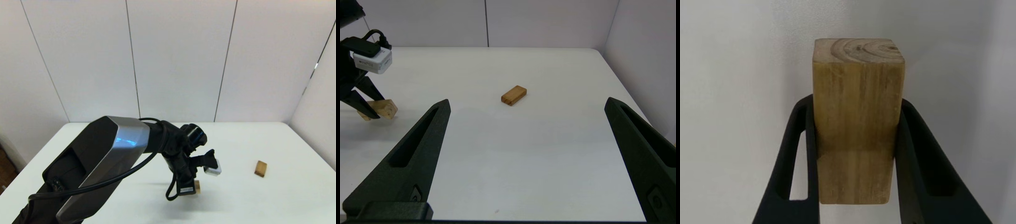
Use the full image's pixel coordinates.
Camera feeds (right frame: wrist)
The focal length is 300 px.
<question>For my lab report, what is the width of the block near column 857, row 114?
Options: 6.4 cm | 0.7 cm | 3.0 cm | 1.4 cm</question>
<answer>3.0 cm</answer>
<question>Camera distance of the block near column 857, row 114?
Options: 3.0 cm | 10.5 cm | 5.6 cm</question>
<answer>10.5 cm</answer>
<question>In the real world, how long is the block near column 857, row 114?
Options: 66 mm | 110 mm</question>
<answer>66 mm</answer>
